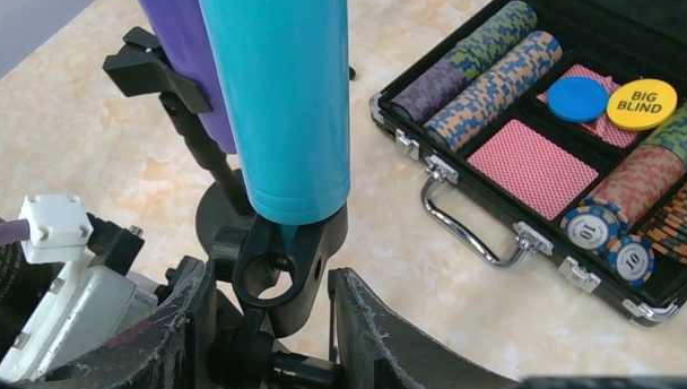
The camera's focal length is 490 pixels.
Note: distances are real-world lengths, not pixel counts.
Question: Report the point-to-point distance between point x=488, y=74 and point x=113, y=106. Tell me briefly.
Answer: I get 434 millimetres.

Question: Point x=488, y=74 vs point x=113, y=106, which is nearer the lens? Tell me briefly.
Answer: Point x=488, y=74 is closer to the camera.

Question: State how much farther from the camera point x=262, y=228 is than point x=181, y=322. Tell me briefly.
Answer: Close to 45 millimetres.

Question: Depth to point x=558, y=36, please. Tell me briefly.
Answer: 511 millimetres, roughly.

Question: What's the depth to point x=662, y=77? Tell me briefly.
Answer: Roughly 460 millimetres from the viewpoint.

